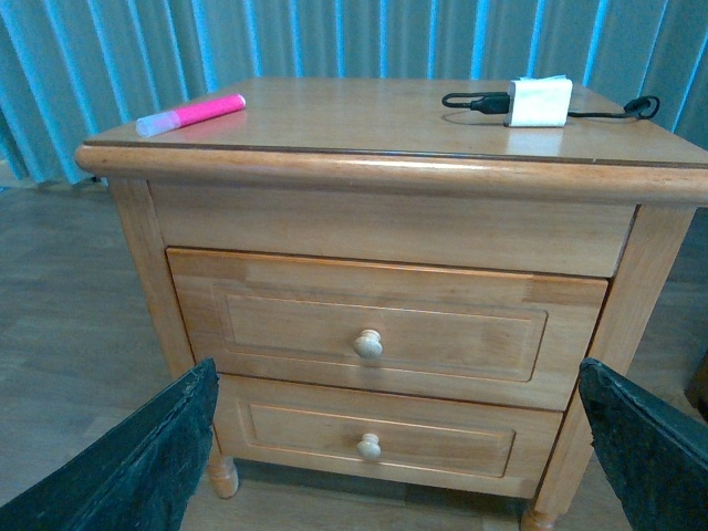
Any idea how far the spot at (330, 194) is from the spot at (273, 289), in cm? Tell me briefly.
Roughly 11 centimetres in a straight line.

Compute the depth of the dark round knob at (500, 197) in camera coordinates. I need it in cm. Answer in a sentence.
I can't find the dark round knob in this picture.

